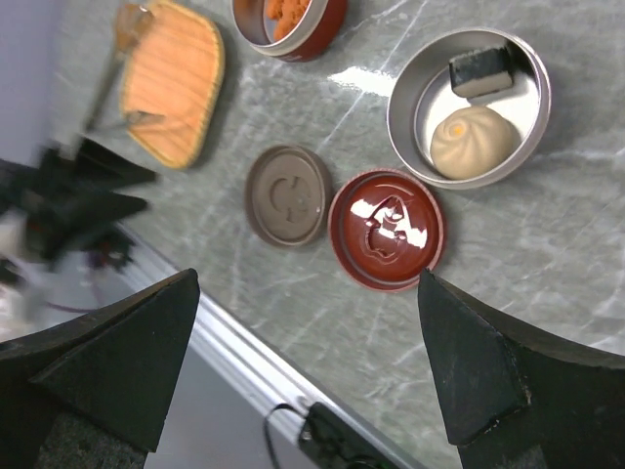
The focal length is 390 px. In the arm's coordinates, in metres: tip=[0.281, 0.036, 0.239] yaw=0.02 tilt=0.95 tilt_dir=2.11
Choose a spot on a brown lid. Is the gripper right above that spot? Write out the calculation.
Brown lid: pixel (289, 181)
Spot straight below the gripper: (463, 233)
Gap right in the image ≈ -0.189 m
Gap up in the image ≈ 0.049 m
Image right, in the arm's axes = (cos(yaw), sin(yaw)) = (cos(0.02), sin(0.02)) = (1.000, 0.020)
Image up, in the arm's axes = (-sin(yaw), cos(yaw)) = (-0.020, 1.000)
Move = gap right * image right + gap up * image up = -0.189 * (1.000, 0.020) + 0.049 * (-0.020, 1.000) = (-0.190, 0.045) m
New position = tip + move = (0.281, 0.036) + (-0.190, 0.045) = (0.091, 0.081) m
Distance to move = sqrt((-0.190)^2 + 0.045^2) = 0.195 m
Lined up (within 0.02 m)? 0.195 >= 0.02, so no
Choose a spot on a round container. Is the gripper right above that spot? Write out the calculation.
Round container: pixel (422, 102)
Spot straight below the gripper: (463, 233)
Gap right in the image ≈ -0.036 m
Gap up in the image ≈ 0.115 m
Image right, in the arm's axes = (cos(yaw), sin(yaw)) = (cos(0.02), sin(0.02)) = (1.000, 0.020)
Image up, in the arm's axes = (-sin(yaw), cos(yaw)) = (-0.020, 1.000)
Move = gap right * image right + gap up * image up = -0.036 * (1.000, 0.020) + 0.115 * (-0.020, 1.000) = (-0.038, 0.114) m
New position = tip + move = (0.281, 0.036) + (-0.038, 0.114) = (0.243, 0.150) m
Distance to move = sqrt((-0.038)^2 + 0.114^2) = 0.120 m
Lined up (within 0.02 m)? 0.120 >= 0.02, so no
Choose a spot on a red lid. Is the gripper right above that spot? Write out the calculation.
Red lid: pixel (385, 220)
Spot straight below the gripper: (463, 233)
Gap right in the image ≈ -0.072 m
Gap up in the image ≈ 0.009 m
Image right, in the arm's axes = (cos(yaw), sin(yaw)) = (cos(0.02), sin(0.02)) = (1.000, 0.020)
Image up, in the arm's axes = (-sin(yaw), cos(yaw)) = (-0.020, 1.000)
Move = gap right * image right + gap up * image up = -0.072 * (1.000, 0.020) + 0.009 * (-0.020, 1.000) = (-0.072, 0.008) m
New position = tip + move = (0.281, 0.036) + (-0.072, 0.008) = (0.209, 0.044) m
Distance to move = sqrt((-0.072)^2 + 0.008^2) = 0.072 m
Lined up (within 0.02 m)? 0.072 >= 0.02, so no
